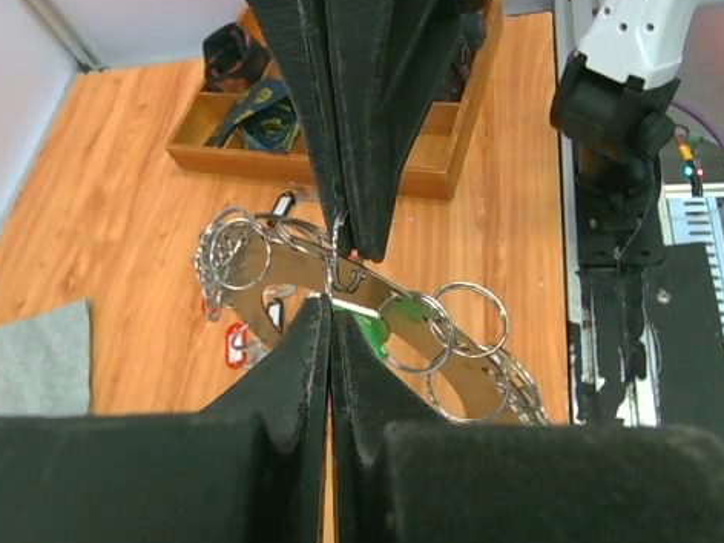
Please tell me the depth of the point at 595,46 as seen from the camera. (Unit: cm) Round it. Use a full sentence. The point at 595,46 appears at a camera distance of 45 centimetres.
Say the depth of the point at 194,394. (Unit: cm) Round it. Use a full sentence. From the look of it, the point at 194,394 is 59 centimetres from the camera.
the depth at the point at 715,347, in cm? Round it. Use a full sentence. Seen from the camera, the point at 715,347 lies at a depth of 49 centimetres.
How far off is the point at 194,394 from the point at 715,347, in cm? Round it. Use a full sentence. In the real scene, the point at 715,347 and the point at 194,394 are separated by 46 centimetres, point to point.
Depth-wise, which is further back, the point at 327,344 or the point at 14,276? Use a full sentence. Of the pair the point at 327,344 and the point at 14,276, the one farther out is the point at 14,276.
The point at 327,344 is how far from the point at 14,276, in cm? Round it. Use a full sentence. From the point at 14,276 to the point at 327,344 it is 75 centimetres.
Which object has the greater depth, the point at 39,59 or the point at 437,480? Use a full sentence. As for the point at 39,59 and the point at 437,480, the farther away is the point at 39,59.
